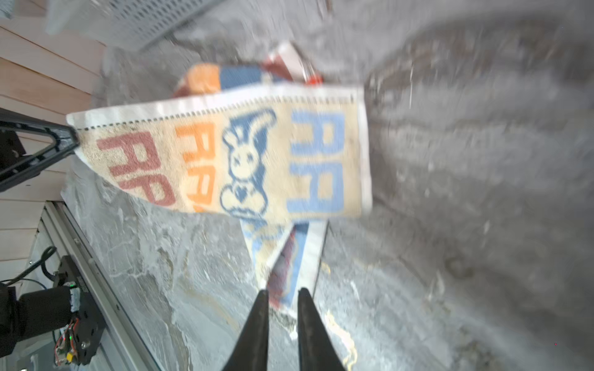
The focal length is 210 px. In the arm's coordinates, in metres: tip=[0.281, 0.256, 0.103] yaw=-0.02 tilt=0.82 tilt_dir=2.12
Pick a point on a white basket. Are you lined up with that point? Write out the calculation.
White basket: at (124, 23)
Going straight down, the gripper lands at: (333, 268)
Offset right in the picture ~ -0.265 m
Offset up in the picture ~ 0.297 m
Picture right, in the arm's axes = (cos(yaw), sin(yaw)) = (cos(-0.02), sin(-0.02)) = (1.000, -0.020)
Picture up, in the arm's axes = (-sin(yaw), cos(yaw)) = (0.020, 1.000)
Move = offset right * picture right + offset up * picture up = -0.265 * (1.000, -0.020) + 0.297 * (0.020, 1.000) = (-0.259, 0.302) m
Target = tip + move = (0.281, 0.256) + (-0.259, 0.302) = (0.022, 0.558) m
Length of the move = sqrt((-0.259)**2 + 0.302**2) = 0.398 m
Lined up (within 0.02 m)? 0.398 >= 0.02, so no
